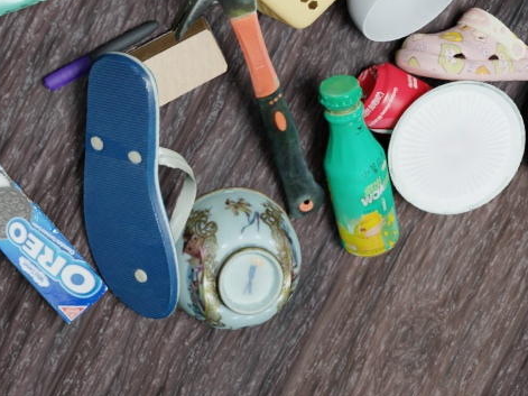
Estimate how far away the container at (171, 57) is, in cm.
106.7
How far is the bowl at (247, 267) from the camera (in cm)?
110.7
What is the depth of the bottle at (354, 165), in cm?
111.4
